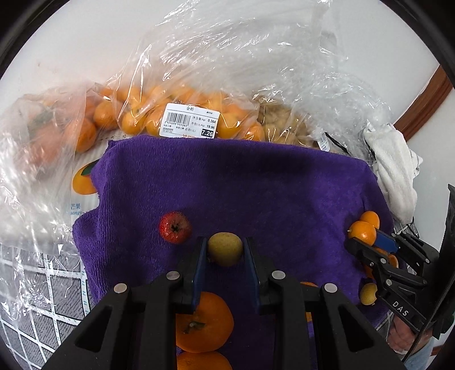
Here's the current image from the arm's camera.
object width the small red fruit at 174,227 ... 0.9 inches
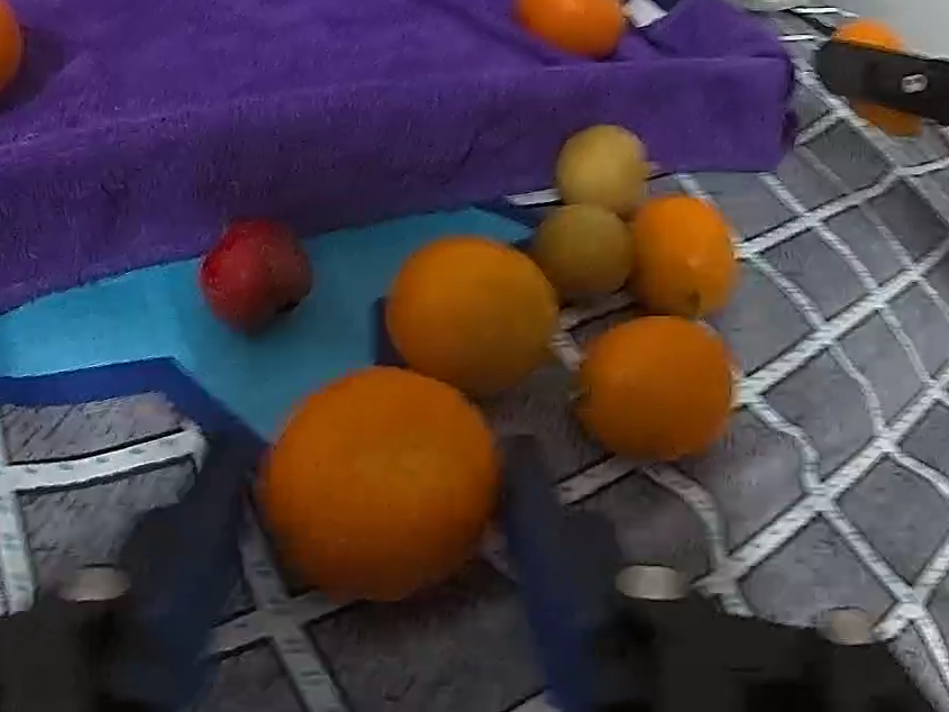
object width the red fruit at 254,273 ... 0.9 inches
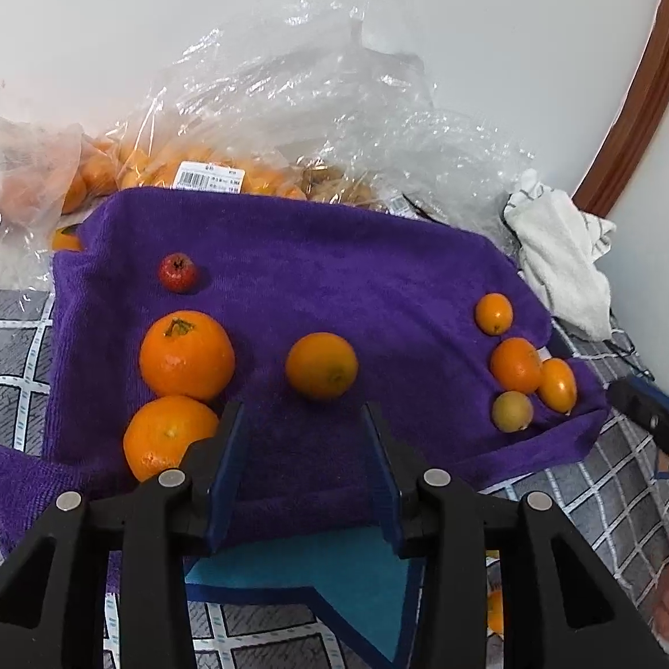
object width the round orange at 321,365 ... 1.4 inches
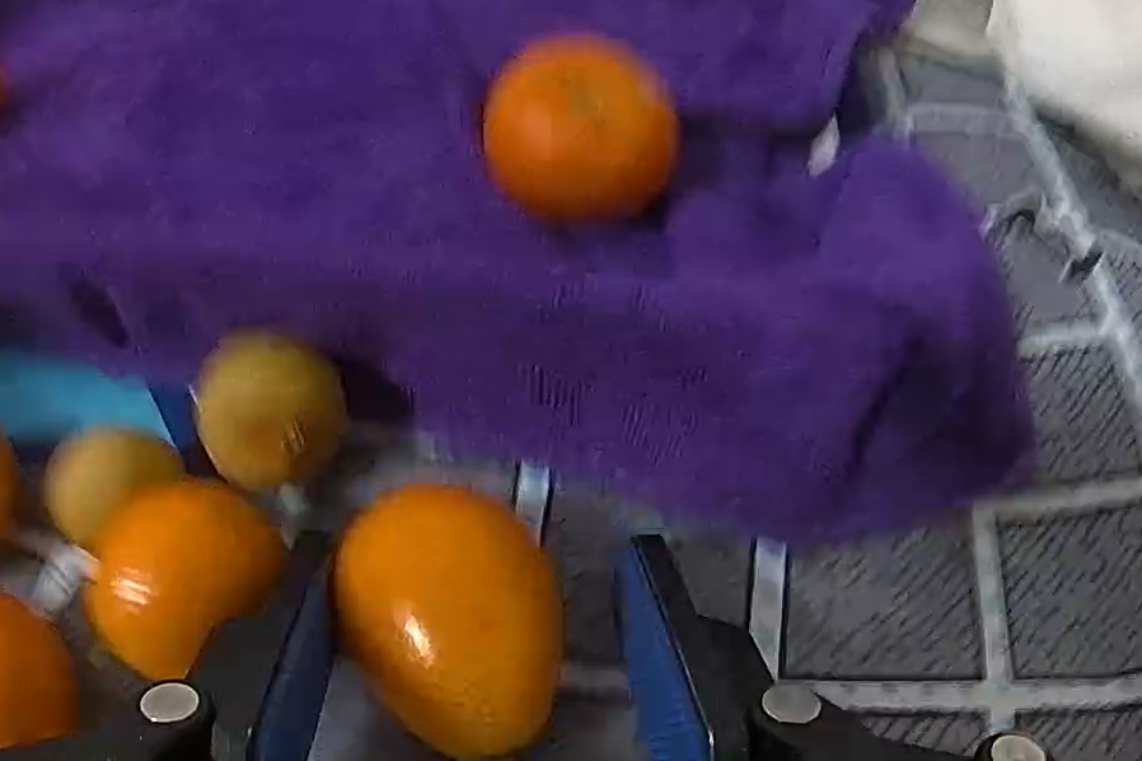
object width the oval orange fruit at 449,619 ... 1.2 inches
